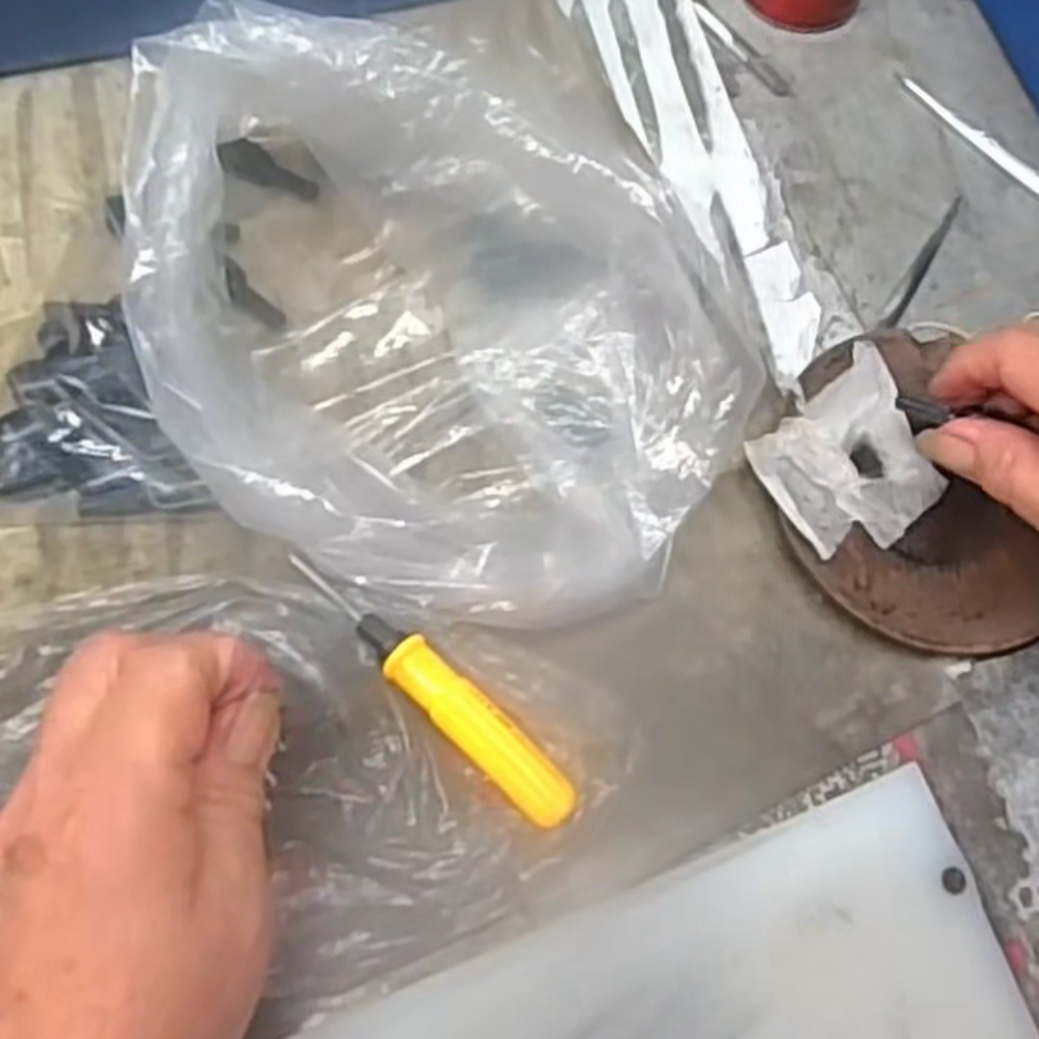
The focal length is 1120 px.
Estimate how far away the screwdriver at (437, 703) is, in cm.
33.1
